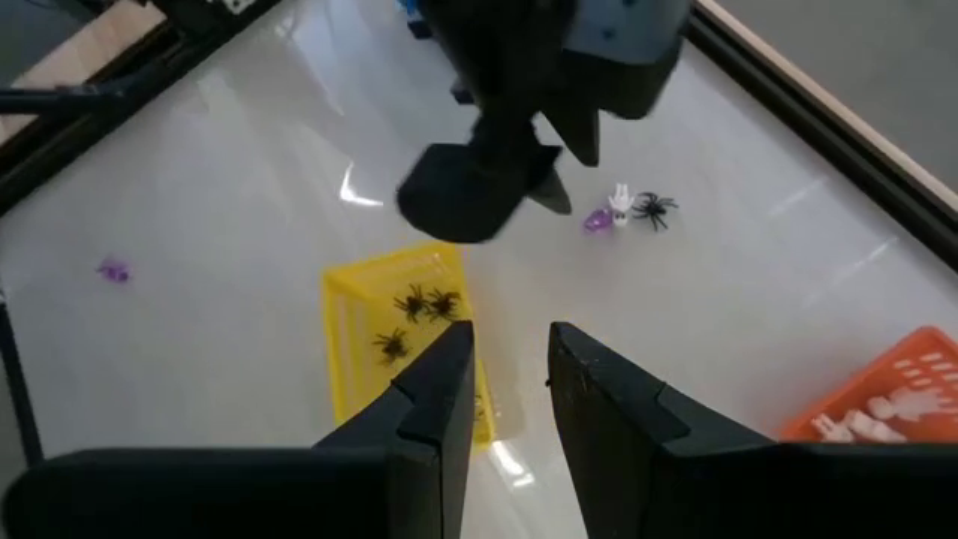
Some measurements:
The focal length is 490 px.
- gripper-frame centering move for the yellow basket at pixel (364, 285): left by 10.2 cm, then down by 9.9 cm
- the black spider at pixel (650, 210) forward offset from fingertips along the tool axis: 28.3 cm
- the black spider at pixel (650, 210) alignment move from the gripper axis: right by 12.8 cm, then down by 3.8 cm
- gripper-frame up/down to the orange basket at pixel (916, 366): down by 10.7 cm
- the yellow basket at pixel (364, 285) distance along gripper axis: 27.4 cm
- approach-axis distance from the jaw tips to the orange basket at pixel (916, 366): 16.4 cm
